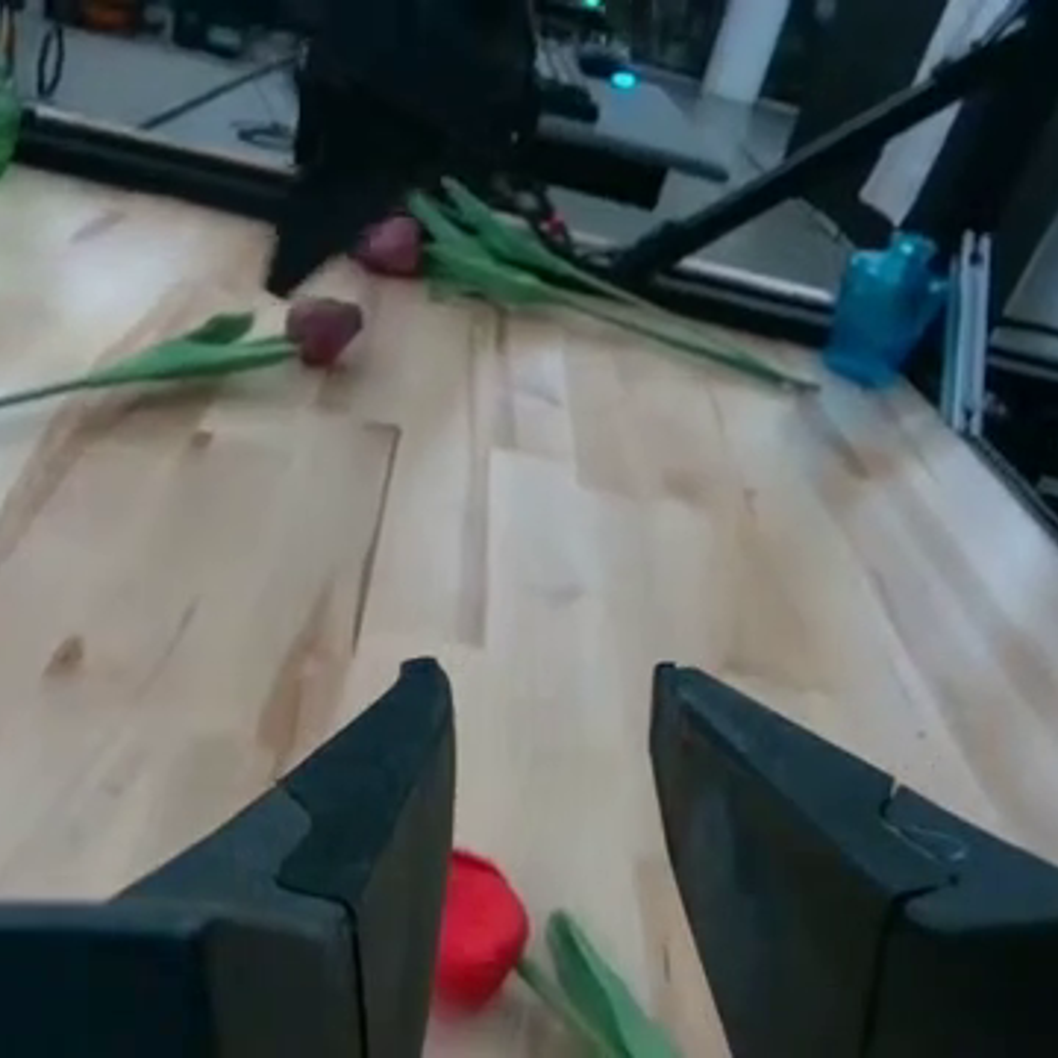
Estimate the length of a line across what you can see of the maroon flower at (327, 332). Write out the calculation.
Real size ≈ 3.8 cm
Opposite edges: (286, 332), (360, 332)
Size in pixels = 360 - 286 = 74 px
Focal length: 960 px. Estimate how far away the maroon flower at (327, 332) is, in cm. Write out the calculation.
Distance = focal length · real size / size in pixels = 960 · 3.8 / 74 = 49.3 cm
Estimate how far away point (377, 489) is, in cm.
40.9
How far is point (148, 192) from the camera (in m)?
0.68
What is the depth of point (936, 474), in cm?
57.2
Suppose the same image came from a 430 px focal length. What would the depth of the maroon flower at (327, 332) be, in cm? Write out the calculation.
Distance = focal length · real size / size in pixels = 430 · 3.8 / 74 = 22.1 cm
